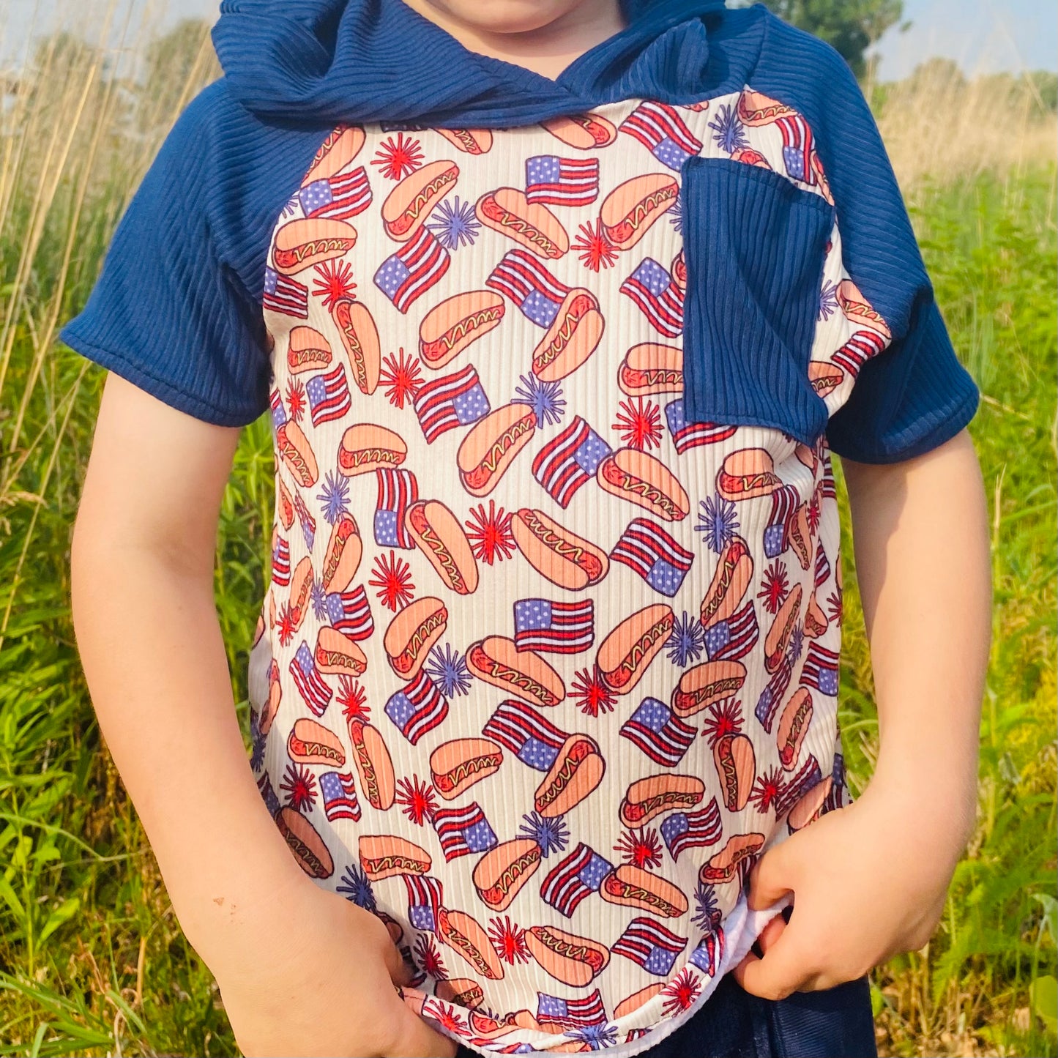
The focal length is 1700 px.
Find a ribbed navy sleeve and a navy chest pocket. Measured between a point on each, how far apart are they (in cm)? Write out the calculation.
Ribbed navy sleeve: at (875, 261), depth ~ 77.0 cm
Navy chest pocket: at (753, 297), depth ~ 75.1 cm
Gap in the image plane ~ 6.1 cm
Depth gap = 77.0 - 75.1 = 1.9 cm
Total distance = sqrt(gap in the image plane**2 + depth gap**2) = sqrt(6.1**2 + 1.9**2) = 6.4 cm
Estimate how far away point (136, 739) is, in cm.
75.4
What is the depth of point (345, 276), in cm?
73.7
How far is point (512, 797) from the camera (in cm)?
74.7
